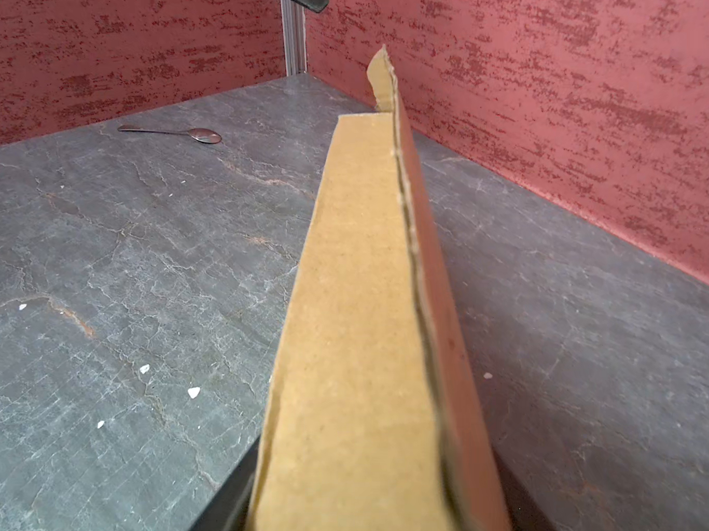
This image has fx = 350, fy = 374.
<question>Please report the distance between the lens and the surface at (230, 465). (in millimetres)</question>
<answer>Estimated at 251 millimetres.</answer>
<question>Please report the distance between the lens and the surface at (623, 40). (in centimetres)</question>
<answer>Looks like 36.1 centimetres.</answer>
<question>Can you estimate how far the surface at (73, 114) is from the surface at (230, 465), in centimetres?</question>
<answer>Approximately 64.1 centimetres.</answer>
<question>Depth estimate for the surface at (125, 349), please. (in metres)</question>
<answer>Roughly 0.307 metres from the viewpoint.</answer>
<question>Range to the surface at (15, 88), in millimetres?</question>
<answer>It's roughly 537 millimetres from the lens.</answer>
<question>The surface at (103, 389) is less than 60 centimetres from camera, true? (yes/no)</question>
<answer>yes</answer>
